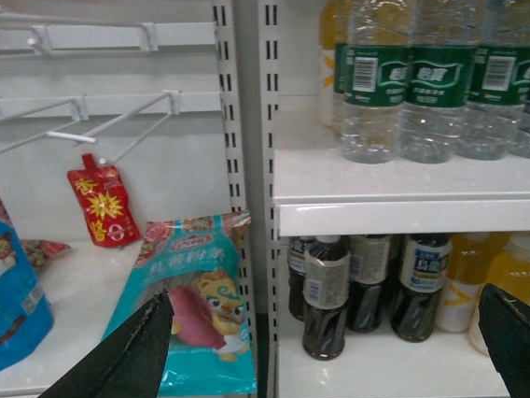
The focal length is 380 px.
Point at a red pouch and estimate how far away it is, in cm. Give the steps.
Position in the image: (104, 202)
Endpoints: (86, 154), (121, 247)
Apparent size = √((121 − 86)² + (247 − 154)²) = 99 px
Real size ≈ 17.9 cm
Distance from the camera = focal length × real size / apparent size = 380 × 17.9 / 99 = 68.7 cm
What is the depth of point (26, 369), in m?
0.476
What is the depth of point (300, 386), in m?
0.515
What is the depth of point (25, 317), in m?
0.494
